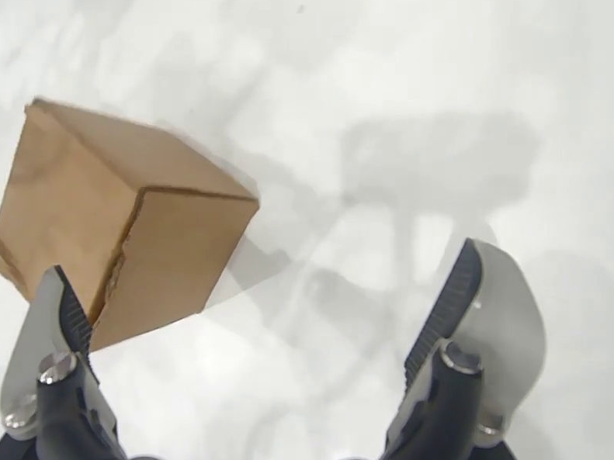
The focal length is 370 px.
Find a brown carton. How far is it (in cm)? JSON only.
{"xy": [142, 223], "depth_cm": 13.4}
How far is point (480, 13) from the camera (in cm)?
14.3
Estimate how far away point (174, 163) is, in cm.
16.7
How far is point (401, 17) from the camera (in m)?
0.157
